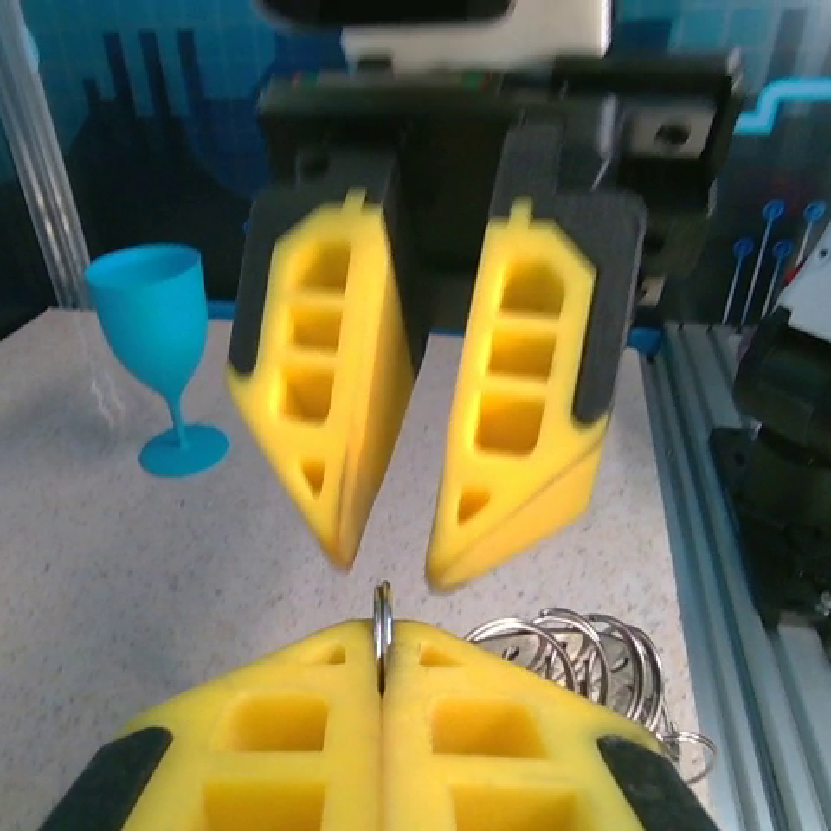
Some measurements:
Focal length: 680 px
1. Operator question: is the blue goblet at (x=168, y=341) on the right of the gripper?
No
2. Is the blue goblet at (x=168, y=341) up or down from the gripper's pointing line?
Down
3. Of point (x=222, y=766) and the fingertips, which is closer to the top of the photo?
The fingertips
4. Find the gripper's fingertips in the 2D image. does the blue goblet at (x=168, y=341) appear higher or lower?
Higher
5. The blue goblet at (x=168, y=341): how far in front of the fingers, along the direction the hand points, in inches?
15.1 in
